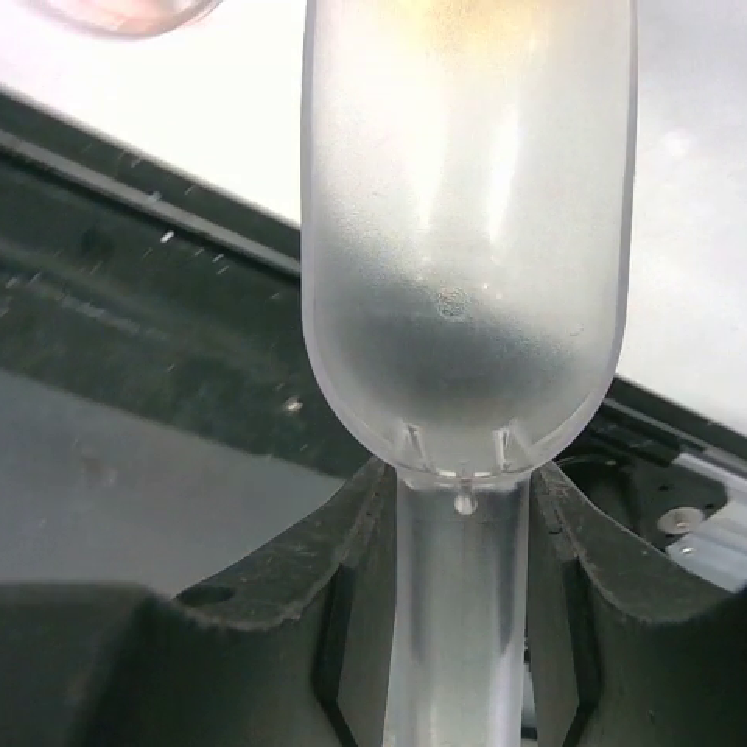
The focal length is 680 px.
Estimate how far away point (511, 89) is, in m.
0.111
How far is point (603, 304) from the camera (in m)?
0.124
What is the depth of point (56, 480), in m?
0.440
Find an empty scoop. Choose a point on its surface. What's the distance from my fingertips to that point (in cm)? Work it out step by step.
Where the fingertips would meet: pixel (459, 455), depth ~ 14.9 cm
Empty scoop: pixel (464, 234), depth ~ 11.4 cm
Forward = object depth - fingertip depth = 11.4 - 14.9 = -3.5 cm
Right of the fingertips ~ 0.2 cm
Down from the fingertips ~ -4.2 cm
Straight-line distance = sqrt(forward**2 + right**2 + down**2) = sqrt((-3.5)**2 + 0.2**2 + (-4.2)**2) = 5.5 cm
